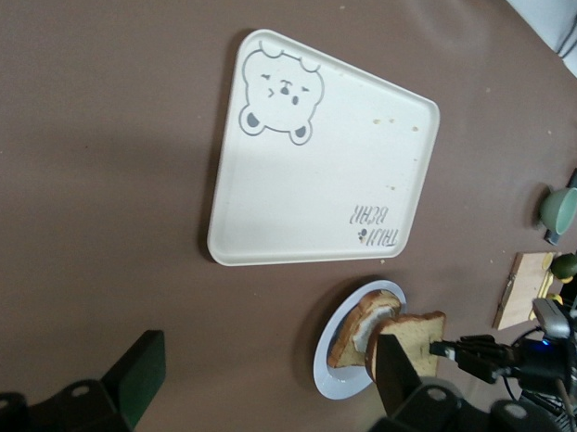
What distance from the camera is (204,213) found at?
40.4cm

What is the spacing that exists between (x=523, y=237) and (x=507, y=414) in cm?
107.1

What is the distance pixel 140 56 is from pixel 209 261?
0.741 ft

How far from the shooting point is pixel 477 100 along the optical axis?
66.0 centimetres

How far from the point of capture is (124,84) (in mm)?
325

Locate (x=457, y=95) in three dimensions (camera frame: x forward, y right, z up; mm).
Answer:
(619, 295, 210)

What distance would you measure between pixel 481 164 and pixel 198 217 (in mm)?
613

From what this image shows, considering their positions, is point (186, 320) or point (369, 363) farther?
point (369, 363)

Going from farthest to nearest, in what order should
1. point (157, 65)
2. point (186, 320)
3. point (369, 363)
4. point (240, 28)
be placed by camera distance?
point (369, 363) → point (186, 320) → point (240, 28) → point (157, 65)

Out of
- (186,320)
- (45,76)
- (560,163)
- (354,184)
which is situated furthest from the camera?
(560,163)

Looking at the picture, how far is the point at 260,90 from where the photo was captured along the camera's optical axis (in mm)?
399

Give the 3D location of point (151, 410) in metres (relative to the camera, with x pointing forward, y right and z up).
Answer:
(0.432, -0.165, -0.235)

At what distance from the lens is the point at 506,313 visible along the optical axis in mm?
1029

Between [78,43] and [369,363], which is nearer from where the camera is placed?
[78,43]

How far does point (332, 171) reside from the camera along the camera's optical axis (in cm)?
49.5

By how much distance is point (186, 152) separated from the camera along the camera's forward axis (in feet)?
1.227

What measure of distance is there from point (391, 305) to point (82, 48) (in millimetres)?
528

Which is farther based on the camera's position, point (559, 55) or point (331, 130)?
point (559, 55)

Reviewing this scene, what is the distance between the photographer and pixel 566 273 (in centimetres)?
110.5

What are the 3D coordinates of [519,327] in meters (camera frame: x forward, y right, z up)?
(1.177, 0.773, -0.373)

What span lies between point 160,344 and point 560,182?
1237 mm

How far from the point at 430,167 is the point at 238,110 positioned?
391mm

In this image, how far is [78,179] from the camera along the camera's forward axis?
0.324 metres
